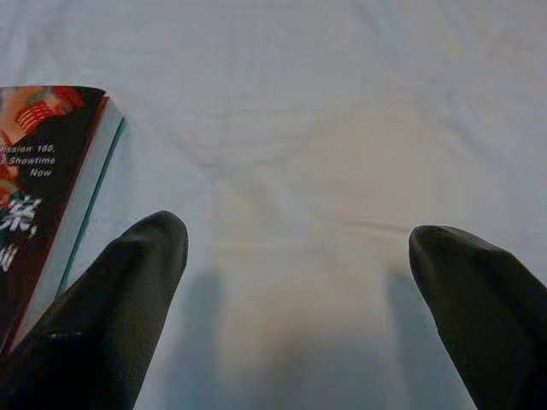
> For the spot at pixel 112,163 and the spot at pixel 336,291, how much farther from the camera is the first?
37 mm
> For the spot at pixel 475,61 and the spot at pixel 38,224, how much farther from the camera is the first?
50 mm
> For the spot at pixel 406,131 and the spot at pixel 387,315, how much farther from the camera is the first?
41 mm
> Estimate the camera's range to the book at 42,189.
156 mm
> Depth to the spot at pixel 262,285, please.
143 mm
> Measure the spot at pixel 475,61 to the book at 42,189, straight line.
237 mm
